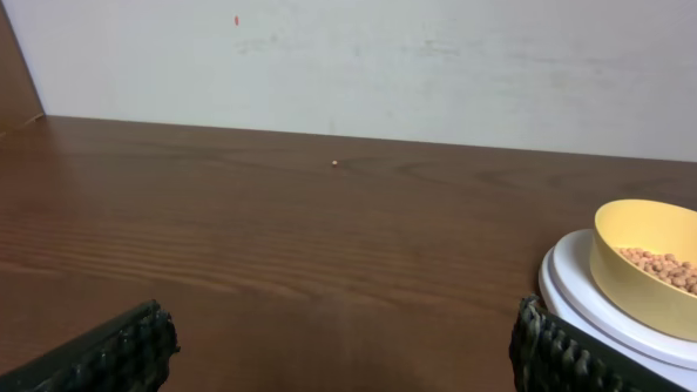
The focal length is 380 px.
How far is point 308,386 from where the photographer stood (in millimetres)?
253

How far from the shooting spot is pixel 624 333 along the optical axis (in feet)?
0.85

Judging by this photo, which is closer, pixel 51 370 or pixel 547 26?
pixel 51 370

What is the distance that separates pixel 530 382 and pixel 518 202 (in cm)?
40.9

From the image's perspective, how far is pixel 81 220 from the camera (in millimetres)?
395

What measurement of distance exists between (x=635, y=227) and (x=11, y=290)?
518mm

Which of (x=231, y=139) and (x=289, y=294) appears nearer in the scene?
(x=289, y=294)

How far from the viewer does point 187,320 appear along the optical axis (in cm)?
29.2

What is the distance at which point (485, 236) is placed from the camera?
15.95 inches

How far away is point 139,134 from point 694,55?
0.80 meters

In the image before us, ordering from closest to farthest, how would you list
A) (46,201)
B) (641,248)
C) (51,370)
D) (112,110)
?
(51,370), (641,248), (46,201), (112,110)

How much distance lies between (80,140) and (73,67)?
0.418ft

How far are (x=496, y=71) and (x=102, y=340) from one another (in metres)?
0.58

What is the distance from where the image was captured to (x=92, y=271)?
331mm

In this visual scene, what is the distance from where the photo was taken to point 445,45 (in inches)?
20.88

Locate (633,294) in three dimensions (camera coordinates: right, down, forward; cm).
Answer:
(19.1, 6.6, 25.4)

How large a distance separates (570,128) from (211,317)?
1.855ft

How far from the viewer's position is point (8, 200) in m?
0.42

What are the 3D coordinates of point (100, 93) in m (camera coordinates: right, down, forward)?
(-0.401, -0.166, 0.607)

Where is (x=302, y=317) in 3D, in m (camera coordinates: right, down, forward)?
(-0.037, 0.096, 0.301)

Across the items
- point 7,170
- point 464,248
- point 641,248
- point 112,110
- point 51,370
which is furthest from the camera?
point 112,110

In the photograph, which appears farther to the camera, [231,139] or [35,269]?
[231,139]

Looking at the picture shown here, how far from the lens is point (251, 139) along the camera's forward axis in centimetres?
58.6
